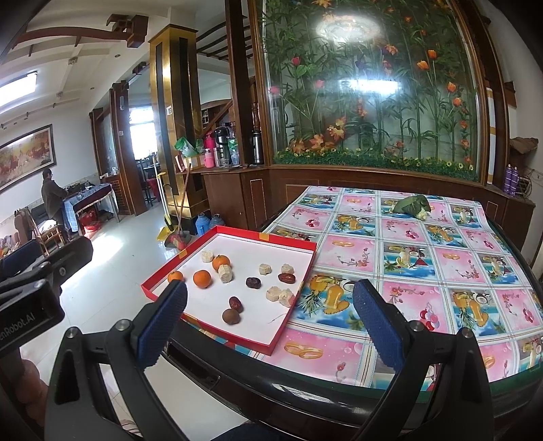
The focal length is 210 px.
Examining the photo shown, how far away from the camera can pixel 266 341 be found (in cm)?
25.8

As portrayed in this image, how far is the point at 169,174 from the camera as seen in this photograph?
2133 mm

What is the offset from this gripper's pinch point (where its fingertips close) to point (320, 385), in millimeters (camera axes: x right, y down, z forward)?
(60, 155, 59)

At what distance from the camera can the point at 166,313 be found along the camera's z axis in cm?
8.1

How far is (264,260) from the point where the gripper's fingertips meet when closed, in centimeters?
30.8

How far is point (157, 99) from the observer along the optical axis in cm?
180.0

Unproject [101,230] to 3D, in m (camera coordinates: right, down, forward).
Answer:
(-2.956, 0.112, 2.818)

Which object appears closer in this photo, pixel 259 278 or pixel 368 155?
pixel 259 278

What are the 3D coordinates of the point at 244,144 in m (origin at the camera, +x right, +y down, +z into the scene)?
(-0.209, -0.684, 1.712)

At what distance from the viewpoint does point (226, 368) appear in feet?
0.724

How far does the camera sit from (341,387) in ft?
0.587

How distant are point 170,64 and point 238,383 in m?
2.511

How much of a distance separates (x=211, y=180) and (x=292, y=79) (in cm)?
111.3

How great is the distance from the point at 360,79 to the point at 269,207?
4.276ft

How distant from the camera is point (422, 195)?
1.761 feet

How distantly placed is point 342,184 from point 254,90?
3.885 feet

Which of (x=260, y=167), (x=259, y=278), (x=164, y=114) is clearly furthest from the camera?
(x=164, y=114)

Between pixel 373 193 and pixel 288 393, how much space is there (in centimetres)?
72.6

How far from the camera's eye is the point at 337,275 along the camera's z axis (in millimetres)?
379

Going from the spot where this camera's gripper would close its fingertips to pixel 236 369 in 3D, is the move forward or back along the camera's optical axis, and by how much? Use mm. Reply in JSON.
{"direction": "forward", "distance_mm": 89}

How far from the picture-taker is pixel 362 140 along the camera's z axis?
1.346 m

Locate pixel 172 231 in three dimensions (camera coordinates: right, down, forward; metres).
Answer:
(-1.140, 0.095, 2.278)

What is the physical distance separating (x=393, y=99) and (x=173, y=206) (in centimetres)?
241.7

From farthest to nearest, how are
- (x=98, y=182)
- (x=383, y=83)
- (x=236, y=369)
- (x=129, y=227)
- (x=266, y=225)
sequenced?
(x=98, y=182) → (x=129, y=227) → (x=383, y=83) → (x=266, y=225) → (x=236, y=369)

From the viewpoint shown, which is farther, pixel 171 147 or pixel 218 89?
pixel 218 89

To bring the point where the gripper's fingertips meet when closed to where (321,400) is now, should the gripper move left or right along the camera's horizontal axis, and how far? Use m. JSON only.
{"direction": "right", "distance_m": 0.059}

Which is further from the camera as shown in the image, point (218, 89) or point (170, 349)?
point (218, 89)
